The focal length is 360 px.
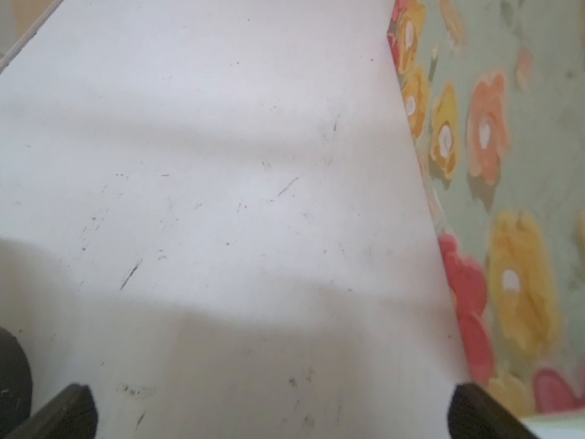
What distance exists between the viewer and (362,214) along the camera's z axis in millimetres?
175

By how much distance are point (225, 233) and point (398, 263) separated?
0.259 feet

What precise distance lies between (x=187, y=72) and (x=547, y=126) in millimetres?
197

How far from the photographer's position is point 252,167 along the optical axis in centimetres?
18.8

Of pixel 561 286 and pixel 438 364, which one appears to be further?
pixel 438 364

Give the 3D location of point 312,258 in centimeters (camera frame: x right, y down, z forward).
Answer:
(0.8, 1.6, 16.4)

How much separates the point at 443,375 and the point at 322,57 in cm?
17.8

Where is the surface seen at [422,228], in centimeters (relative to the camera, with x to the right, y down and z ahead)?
(5.9, 0.3, 17.1)

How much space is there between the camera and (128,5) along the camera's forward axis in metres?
0.263

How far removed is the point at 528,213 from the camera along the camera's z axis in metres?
0.106

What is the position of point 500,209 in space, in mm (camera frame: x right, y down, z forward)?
(67, -3, 121)

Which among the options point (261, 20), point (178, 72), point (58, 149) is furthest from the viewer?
point (261, 20)

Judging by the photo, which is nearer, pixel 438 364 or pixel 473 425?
pixel 473 425

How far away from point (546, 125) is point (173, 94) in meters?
0.190

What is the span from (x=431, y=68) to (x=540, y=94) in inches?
3.21

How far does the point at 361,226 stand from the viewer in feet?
0.563

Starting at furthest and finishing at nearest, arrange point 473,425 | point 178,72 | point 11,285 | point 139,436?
point 178,72 → point 11,285 → point 139,436 → point 473,425

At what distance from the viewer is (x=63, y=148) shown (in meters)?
0.196

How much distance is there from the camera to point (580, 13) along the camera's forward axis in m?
0.081

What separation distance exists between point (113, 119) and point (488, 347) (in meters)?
0.212

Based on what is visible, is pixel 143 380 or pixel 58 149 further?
pixel 58 149

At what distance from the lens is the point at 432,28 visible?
164 mm

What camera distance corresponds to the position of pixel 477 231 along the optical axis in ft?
0.445
